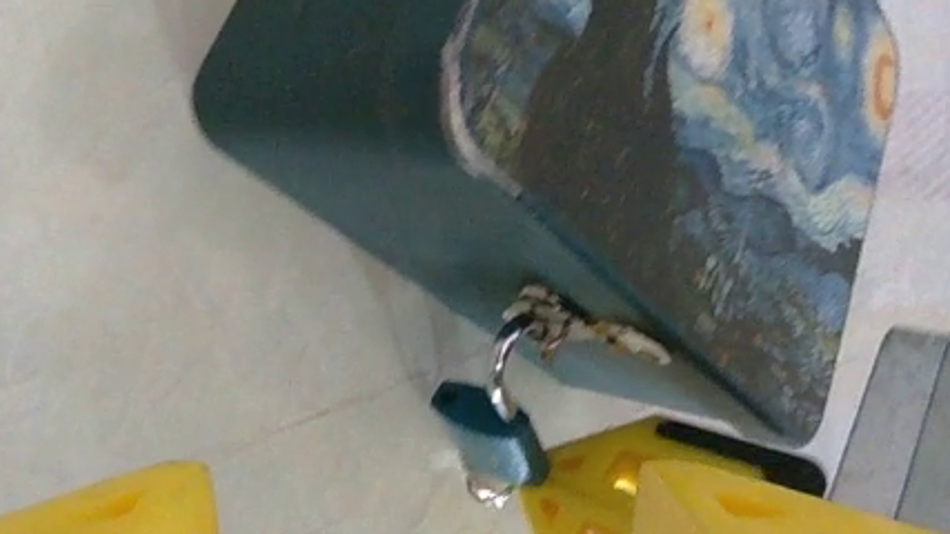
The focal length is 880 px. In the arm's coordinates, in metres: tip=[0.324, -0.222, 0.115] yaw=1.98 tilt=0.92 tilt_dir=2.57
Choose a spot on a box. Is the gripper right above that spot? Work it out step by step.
Box: at (365, 18)
Spot straight below the gripper: (33, 374)
Error right in the picture ≈ 0.033 m
Error up in the picture ≈ 0.062 m
Picture right, in the arm's axes = (cos(yaw), sin(yaw)) = (cos(1.98), sin(1.98)) = (-0.398, 0.917)
Picture up, in the arm's axes = (-sin(yaw), cos(yaw)) = (-0.917, -0.398)
Move = error right * picture right + error up * picture up = 0.033 * (-0.398, 0.917) + 0.062 * (-0.917, -0.398) = (-0.070, 0.006) m
Target = tip + move = (0.324, -0.222) + (-0.070, 0.006) = (0.254, -0.216) m
Length of the move = sqrt((-0.070)^2 + 0.006^2) = 0.070 m
Lined up (within 0.02 m)? 0.070 >= 0.02, so no
